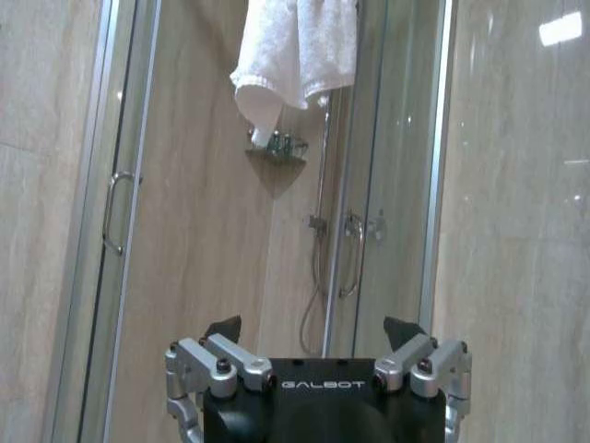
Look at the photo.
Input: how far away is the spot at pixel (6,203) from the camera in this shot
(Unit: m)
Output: 0.904
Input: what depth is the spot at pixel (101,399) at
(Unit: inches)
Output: 27.3
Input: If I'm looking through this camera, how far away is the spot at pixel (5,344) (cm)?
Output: 91.4
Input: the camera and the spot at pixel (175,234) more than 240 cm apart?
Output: No.
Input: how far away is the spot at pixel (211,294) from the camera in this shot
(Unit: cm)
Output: 137.9
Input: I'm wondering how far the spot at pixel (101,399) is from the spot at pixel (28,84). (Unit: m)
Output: 0.779
